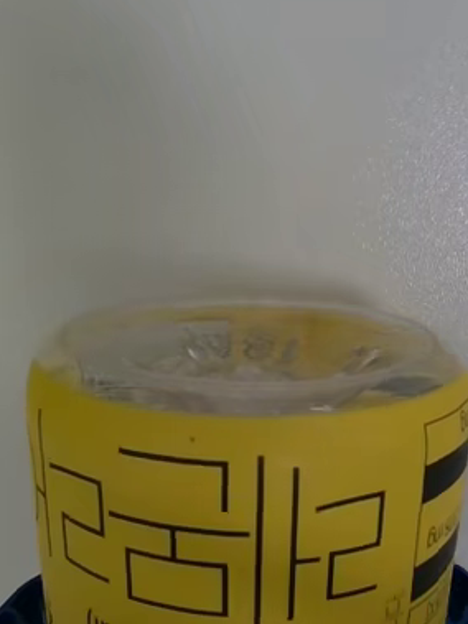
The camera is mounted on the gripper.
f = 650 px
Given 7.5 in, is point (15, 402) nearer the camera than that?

Yep

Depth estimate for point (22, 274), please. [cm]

Roughly 13.9 cm

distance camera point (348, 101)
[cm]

Roughly 12.3 cm

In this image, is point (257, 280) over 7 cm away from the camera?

Yep

